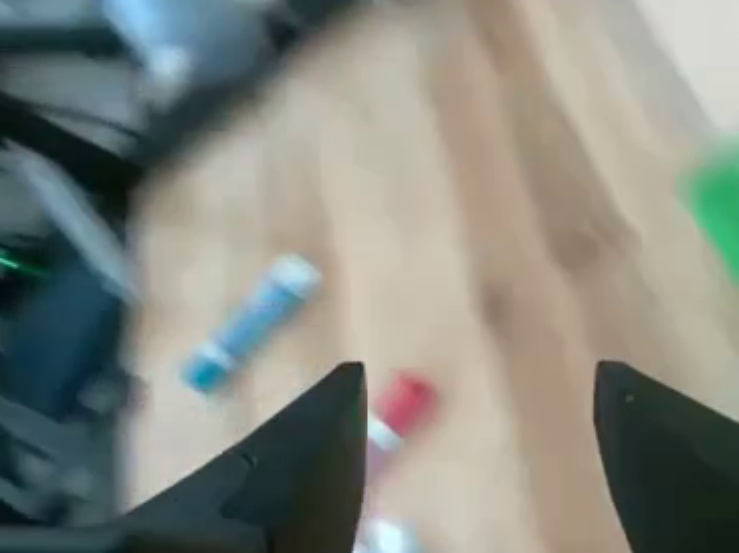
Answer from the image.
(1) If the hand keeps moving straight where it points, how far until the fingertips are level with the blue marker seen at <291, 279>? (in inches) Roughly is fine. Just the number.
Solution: 11
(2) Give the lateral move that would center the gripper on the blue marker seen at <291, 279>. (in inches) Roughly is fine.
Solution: left by 4
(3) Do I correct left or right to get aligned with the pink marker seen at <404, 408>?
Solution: left
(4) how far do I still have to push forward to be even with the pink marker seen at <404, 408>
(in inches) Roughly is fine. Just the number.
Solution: 7
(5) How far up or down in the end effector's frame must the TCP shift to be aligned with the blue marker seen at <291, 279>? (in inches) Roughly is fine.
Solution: down by 4
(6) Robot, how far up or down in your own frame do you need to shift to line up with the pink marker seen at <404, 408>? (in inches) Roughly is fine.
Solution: down by 5
